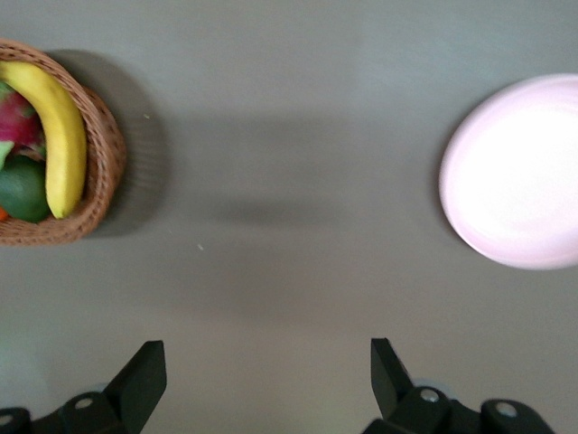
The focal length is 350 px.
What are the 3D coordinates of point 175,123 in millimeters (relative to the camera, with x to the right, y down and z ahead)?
(-144, -119, 436)

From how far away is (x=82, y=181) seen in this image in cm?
44.6

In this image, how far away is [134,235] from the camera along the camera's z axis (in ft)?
1.646

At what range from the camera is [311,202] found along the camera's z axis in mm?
434

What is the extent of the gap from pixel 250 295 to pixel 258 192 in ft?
0.497

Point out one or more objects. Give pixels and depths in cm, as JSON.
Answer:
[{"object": "banana", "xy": [59, 136], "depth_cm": 40.8}, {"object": "pink plate", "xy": [519, 173], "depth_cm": 36.8}]

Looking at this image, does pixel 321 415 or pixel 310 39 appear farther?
pixel 321 415

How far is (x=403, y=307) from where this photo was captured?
1.487 ft

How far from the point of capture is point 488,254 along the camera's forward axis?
1.285 feet

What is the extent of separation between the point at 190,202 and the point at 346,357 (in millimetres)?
306

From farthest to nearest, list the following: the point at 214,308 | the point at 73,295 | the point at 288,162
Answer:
the point at 73,295, the point at 214,308, the point at 288,162

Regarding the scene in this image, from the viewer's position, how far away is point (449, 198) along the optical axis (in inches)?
15.08

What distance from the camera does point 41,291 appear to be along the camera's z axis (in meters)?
0.574

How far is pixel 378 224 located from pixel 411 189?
5.6 centimetres

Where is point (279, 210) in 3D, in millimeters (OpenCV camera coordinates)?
(-15, -10, 445)

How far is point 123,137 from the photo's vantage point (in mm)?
456

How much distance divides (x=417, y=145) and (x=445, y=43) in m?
0.103

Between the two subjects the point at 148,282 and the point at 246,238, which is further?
the point at 148,282
